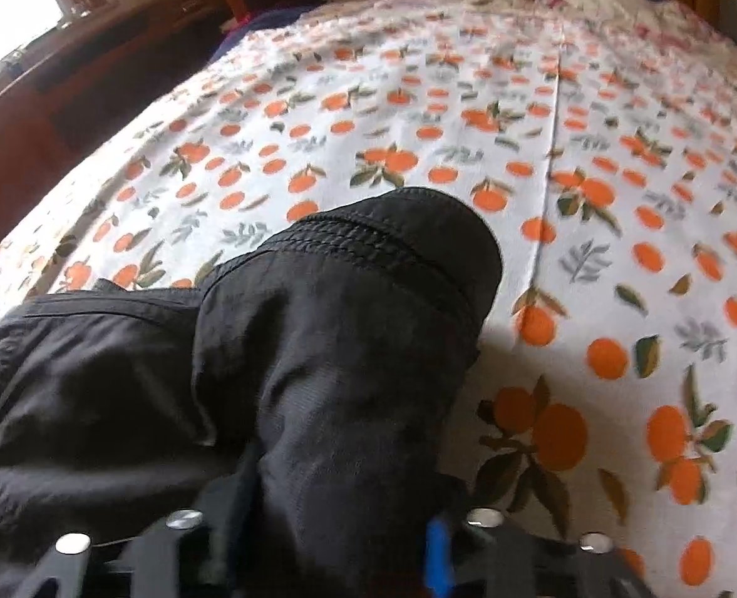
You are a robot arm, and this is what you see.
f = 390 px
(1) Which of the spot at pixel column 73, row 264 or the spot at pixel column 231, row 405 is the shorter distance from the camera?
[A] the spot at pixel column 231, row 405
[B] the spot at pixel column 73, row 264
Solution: A
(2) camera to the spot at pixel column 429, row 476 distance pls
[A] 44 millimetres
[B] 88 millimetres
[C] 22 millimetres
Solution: B
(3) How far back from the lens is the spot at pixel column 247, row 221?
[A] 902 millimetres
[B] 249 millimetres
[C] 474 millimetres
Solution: B
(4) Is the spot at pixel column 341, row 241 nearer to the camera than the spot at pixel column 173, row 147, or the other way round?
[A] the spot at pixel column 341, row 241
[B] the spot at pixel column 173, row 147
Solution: A
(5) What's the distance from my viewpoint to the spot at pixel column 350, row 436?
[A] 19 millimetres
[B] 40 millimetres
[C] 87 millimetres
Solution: C
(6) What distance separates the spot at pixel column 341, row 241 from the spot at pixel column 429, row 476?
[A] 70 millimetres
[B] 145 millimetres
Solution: A
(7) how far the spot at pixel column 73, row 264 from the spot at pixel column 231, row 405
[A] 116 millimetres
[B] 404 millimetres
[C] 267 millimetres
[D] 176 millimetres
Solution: C
